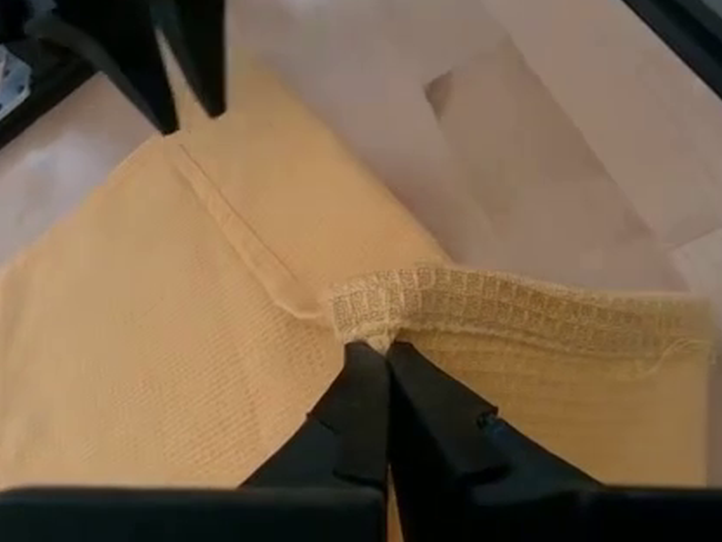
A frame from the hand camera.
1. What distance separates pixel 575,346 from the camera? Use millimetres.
Estimated at 155 mm.
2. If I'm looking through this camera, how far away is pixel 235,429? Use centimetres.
It's about 24.5 cm away.
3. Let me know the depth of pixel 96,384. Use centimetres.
It's 30.1 cm away.
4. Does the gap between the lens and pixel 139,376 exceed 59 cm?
No.
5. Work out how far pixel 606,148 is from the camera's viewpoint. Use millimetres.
I'd estimate 227 mm.
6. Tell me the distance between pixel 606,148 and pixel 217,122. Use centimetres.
About 23.3 cm apart.
